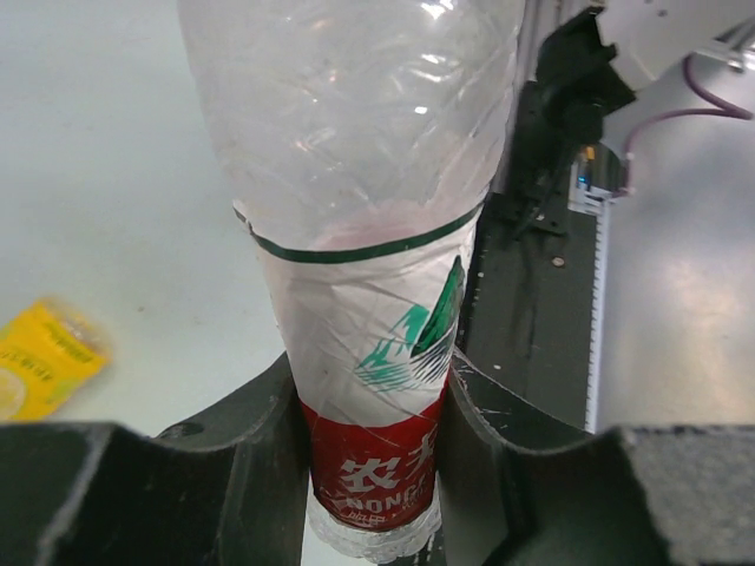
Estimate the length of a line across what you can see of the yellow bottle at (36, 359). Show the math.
Real size ≈ 6.4 cm
Edge pixels: (6, 325), (69, 397)
Size in pixels = √((69 − 6)² + (397 − 325)²) = 96 px
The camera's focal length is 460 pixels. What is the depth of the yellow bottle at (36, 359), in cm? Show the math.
Depth = focal length × real size / size in pixels = 460 × 6.4 / 96 = 30.7 cm
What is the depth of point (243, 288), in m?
0.413
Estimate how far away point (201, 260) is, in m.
0.418
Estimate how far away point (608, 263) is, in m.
0.472
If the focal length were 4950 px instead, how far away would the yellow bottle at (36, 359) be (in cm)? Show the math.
Depth = focal length × real size / size in pixels = 4950 × 6.4 / 96 = 330.0 cm
